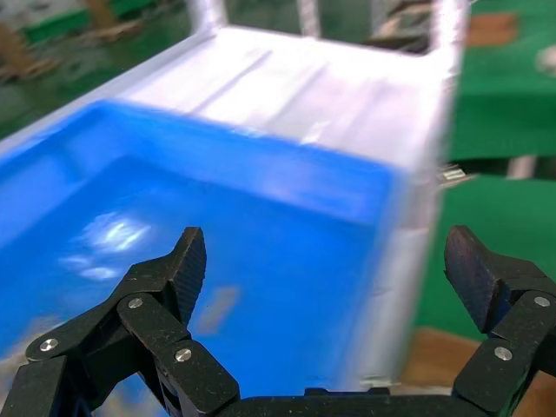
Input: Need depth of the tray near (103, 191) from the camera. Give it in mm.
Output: roughly 442 millimetres
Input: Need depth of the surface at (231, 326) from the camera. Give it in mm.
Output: roughly 314 millimetres
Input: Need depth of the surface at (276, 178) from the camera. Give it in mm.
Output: roughly 397 millimetres
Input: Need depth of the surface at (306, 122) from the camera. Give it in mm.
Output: roughly 503 millimetres
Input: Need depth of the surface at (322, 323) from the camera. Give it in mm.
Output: roughly 307 millimetres
